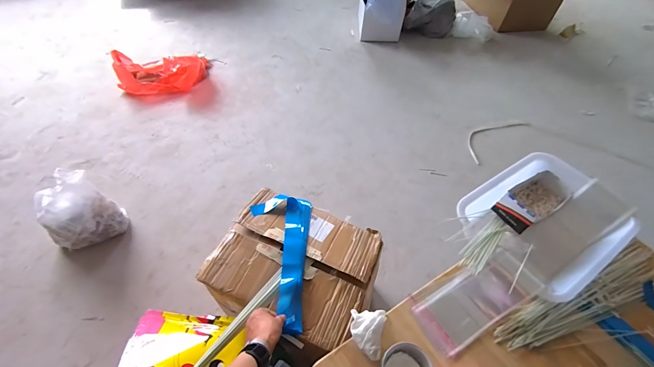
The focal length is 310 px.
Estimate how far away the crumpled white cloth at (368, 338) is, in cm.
55.2
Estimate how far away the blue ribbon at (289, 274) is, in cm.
84.8
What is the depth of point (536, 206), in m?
0.680
